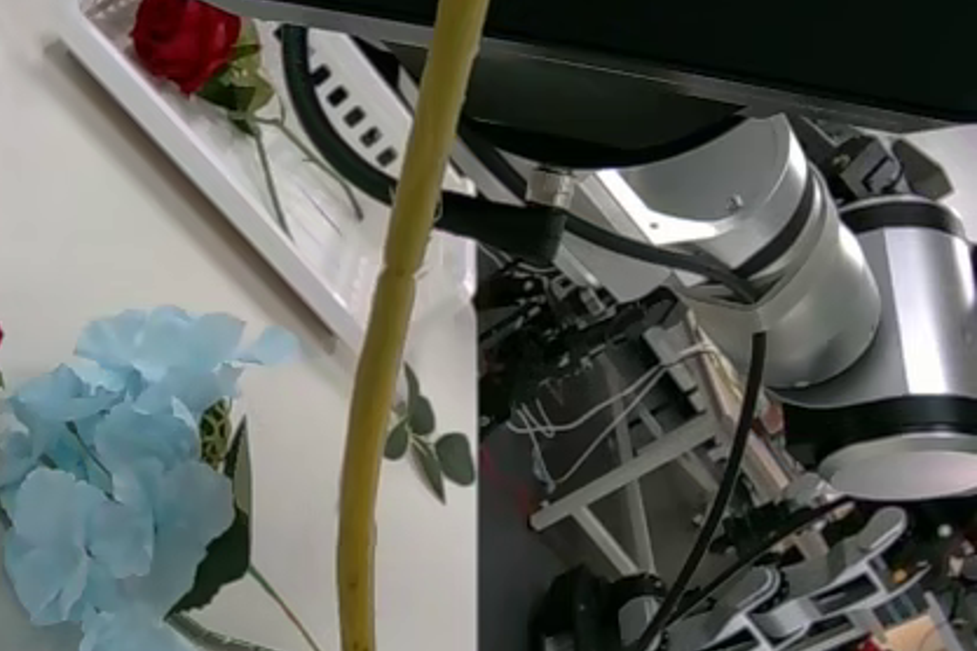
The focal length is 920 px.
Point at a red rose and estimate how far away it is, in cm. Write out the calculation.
Pixel: (169, 33)
Endpoints: (137, 22), (225, 61)
Size in the image = √((225 − 137)² + (61 − 22)²) = 96 px
Actual size ≈ 7.0 cm
Distance = focal length × actual size / size in the image = 920 × 7.0 / 96 = 67.1 cm
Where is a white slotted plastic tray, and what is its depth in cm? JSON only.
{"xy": [333, 237], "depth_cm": 84.8}
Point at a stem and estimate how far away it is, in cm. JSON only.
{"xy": [296, 621], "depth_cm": 52.0}
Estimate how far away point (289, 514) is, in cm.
57.0
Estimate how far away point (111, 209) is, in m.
0.585
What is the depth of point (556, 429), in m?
3.558
